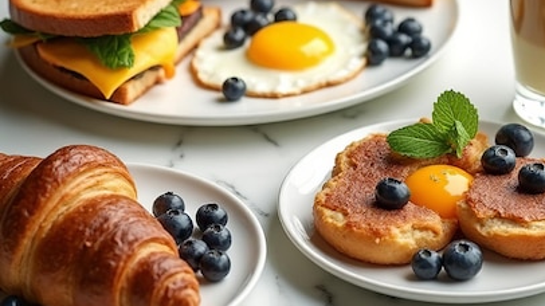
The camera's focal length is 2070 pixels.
Query: Could you tell me the width of the toasted english muffin near (x=375, y=222)? Answer in a sentence.
Result: For the toasted english muffin near (x=375, y=222), the width is 8.3 centimeters.
Query: Distance of the white round plate near (x=249, y=109) relative to the toasted english muffin near (x=375, y=222)? Answer in a sentence.
Result: The distance of the toasted english muffin near (x=375, y=222) from the white round plate near (x=249, y=109) is about 15.1 centimeters.
